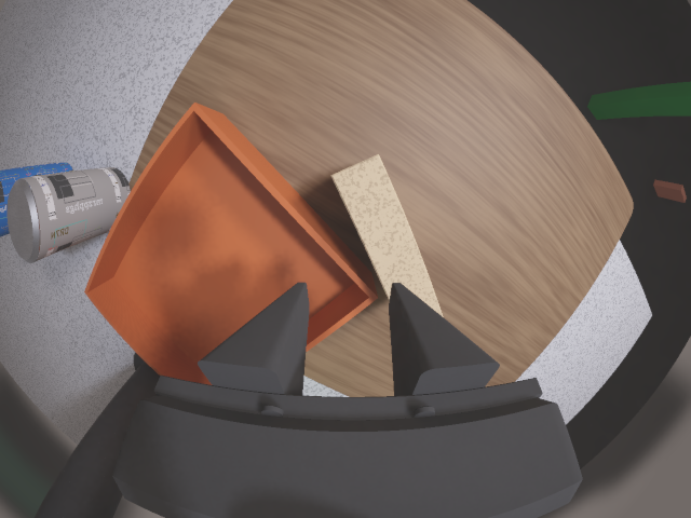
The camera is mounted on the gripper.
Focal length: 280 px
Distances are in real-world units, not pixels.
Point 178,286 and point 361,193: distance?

208 millimeters

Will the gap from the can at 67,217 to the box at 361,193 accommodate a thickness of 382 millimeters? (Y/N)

N

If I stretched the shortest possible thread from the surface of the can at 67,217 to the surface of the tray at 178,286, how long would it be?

15 millimeters

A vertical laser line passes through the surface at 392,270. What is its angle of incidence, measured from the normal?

0 deg

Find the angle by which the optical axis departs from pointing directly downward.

18 deg

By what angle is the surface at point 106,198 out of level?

90 deg

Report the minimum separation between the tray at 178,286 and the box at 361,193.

7 millimeters

